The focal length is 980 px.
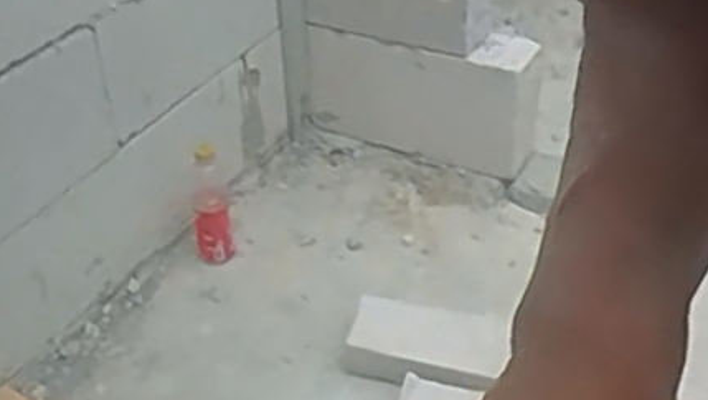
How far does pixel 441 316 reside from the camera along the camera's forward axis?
1.422m

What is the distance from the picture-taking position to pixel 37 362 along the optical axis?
136.5 cm

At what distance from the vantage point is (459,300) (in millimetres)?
1449

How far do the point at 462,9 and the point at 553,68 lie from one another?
0.591 meters

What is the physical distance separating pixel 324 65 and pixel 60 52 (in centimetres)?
55.6

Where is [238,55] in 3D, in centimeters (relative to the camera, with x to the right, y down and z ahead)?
(-18.7, -23.3, 156.7)

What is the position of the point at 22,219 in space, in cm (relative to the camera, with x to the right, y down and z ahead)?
(-43.6, 2.5, 125.3)

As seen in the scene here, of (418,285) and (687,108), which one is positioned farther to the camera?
(418,285)

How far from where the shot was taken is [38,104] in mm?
1217

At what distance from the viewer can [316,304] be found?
4.805ft

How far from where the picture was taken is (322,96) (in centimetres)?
171.4

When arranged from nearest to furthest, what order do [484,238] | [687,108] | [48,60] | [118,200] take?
[687,108] → [48,60] → [118,200] → [484,238]

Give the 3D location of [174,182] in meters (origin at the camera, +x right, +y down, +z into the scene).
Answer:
(-0.281, -0.027, 1.512)

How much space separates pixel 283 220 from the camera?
158.9 cm

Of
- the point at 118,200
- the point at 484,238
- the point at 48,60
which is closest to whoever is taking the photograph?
the point at 48,60

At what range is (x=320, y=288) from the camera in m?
1.487

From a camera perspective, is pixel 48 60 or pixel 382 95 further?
pixel 382 95

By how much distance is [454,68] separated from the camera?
1560 mm

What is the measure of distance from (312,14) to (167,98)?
0.321 metres

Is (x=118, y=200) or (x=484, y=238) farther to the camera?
(x=484, y=238)

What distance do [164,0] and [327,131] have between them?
477 mm

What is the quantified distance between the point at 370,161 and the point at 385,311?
0.425 m

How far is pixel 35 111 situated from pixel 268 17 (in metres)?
0.505
